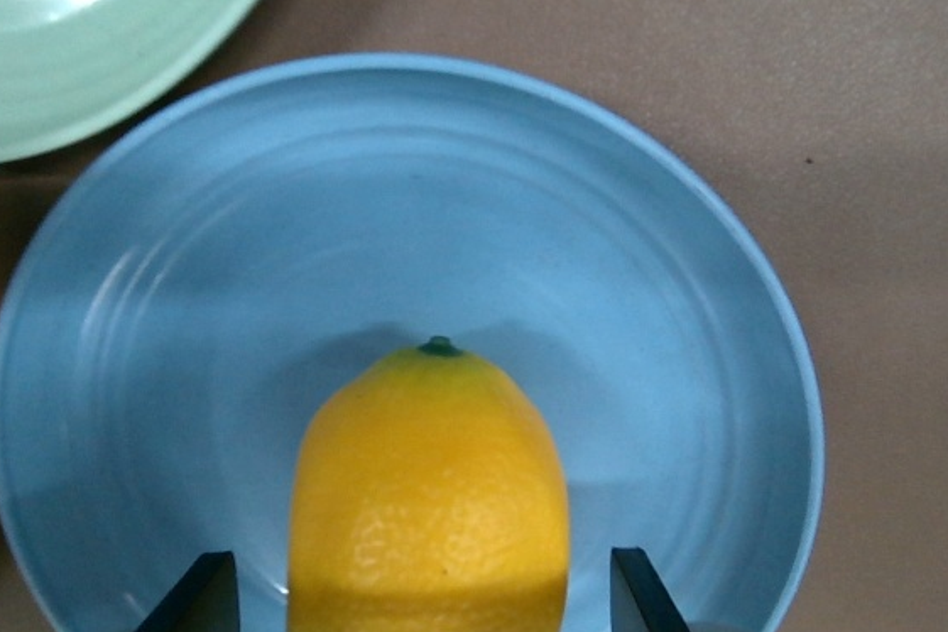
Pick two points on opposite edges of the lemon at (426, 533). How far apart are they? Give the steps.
Actual span ~ 5.6 cm
Edge pixels: (289, 533), (570, 533)
Span in pixels = 570 - 289 = 281 px
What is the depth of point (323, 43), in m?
0.149
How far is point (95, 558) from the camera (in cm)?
16.8
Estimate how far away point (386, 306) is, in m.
0.159
